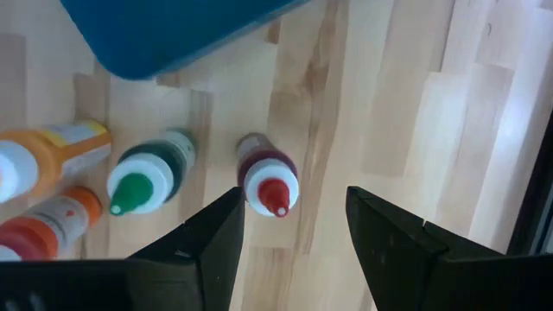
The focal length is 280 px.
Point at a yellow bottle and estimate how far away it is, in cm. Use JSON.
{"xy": [48, 152], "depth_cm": 14.2}
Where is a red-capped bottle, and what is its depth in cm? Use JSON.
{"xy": [268, 171], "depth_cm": 13.9}
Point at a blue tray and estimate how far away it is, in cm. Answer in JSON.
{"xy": [147, 35], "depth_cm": 20.3}
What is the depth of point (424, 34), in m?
0.234
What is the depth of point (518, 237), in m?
0.286
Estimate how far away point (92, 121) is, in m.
0.205
